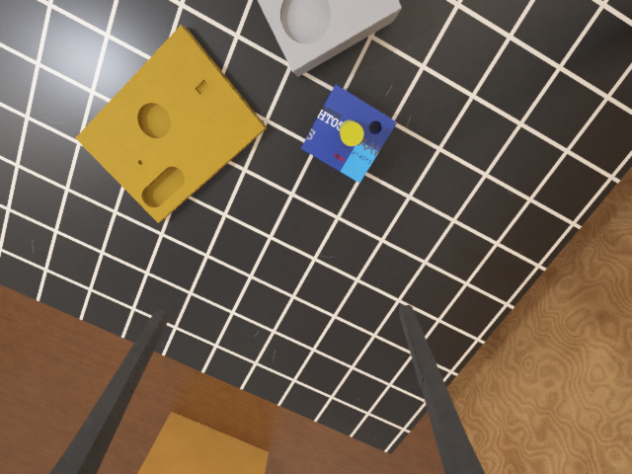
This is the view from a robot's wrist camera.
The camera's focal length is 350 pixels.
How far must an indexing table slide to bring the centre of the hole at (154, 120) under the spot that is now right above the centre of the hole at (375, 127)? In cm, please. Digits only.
21
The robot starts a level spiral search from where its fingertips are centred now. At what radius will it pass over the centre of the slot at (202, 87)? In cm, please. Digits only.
15
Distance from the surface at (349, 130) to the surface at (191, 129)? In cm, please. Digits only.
17
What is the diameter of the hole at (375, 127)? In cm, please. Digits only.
1
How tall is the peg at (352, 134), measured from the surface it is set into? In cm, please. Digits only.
6
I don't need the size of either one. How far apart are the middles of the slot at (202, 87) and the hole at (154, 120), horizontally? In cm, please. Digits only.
6
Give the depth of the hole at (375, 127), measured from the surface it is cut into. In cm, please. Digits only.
2
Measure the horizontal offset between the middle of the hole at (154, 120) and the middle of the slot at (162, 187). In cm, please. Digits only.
7
